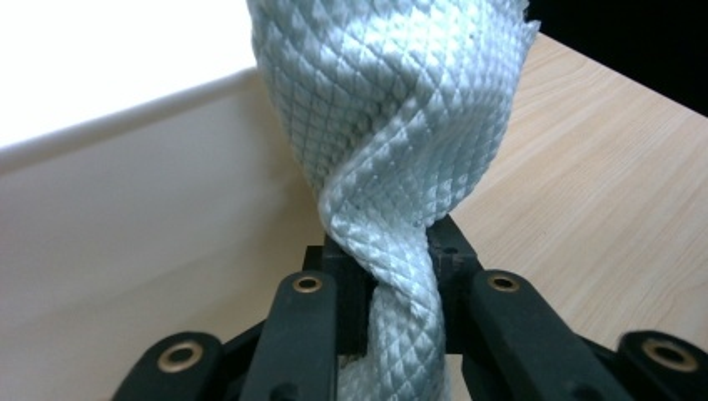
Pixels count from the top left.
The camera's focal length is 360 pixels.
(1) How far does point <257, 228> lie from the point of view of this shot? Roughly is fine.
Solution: 21 centimeters.
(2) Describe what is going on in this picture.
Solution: A black robotic gripper is holding a pale bluish-green textured cloth that twists and narrows between its jaws. Behind it are a light wood-grain surface on the right and a plain off-white surface on the left. The upper left is very bright, while the upper right corner is dark.
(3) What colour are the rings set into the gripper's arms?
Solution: The rings are a brassy gold colour.
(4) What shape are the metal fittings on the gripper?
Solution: They are round, like small rings.
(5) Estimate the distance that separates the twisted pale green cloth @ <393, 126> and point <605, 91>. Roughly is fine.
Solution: 36 centimeters.
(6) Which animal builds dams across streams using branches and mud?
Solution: The beaver
